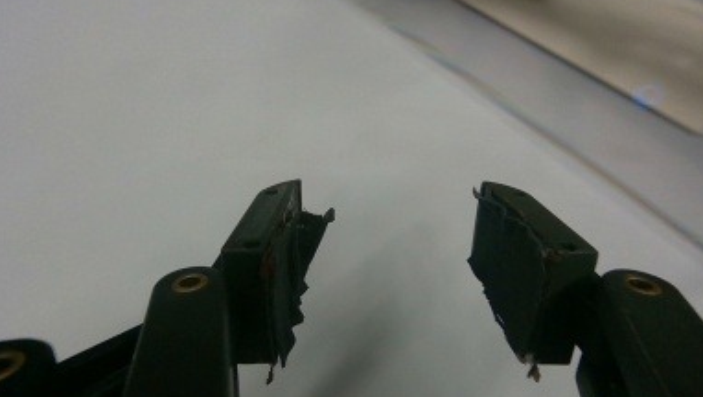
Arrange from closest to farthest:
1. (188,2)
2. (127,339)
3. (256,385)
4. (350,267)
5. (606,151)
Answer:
(127,339) < (256,385) < (350,267) < (606,151) < (188,2)

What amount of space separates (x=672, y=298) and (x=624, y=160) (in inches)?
6.12

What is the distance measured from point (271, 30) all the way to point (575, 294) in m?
0.213

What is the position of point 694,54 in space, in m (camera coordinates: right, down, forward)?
(0.217, -0.092, 0.251)

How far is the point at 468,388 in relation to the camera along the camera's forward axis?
0.424 ft

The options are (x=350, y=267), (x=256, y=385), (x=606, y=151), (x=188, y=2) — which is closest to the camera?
(x=256, y=385)

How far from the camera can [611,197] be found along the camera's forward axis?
179mm

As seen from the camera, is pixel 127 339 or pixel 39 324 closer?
pixel 127 339

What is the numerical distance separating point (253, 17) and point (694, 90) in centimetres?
26.1

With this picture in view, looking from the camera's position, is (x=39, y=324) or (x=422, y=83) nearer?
(x=39, y=324)

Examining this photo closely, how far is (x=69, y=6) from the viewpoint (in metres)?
0.229

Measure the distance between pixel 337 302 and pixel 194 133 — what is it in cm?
10.2

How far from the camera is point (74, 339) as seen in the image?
5.05 inches

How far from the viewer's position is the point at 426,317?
142mm

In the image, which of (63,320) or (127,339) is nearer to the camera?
(127,339)

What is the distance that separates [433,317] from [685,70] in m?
0.232

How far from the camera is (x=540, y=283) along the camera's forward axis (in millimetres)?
75

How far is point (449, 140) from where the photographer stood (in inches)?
7.50

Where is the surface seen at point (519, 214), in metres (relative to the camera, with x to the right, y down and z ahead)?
(0.036, 0.003, 0.086)

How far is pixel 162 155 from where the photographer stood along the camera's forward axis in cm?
17.3

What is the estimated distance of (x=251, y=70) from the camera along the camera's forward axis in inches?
8.21

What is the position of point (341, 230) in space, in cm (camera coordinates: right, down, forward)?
(-0.4, 1.3, 15.9)

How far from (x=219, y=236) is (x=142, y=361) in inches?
4.04
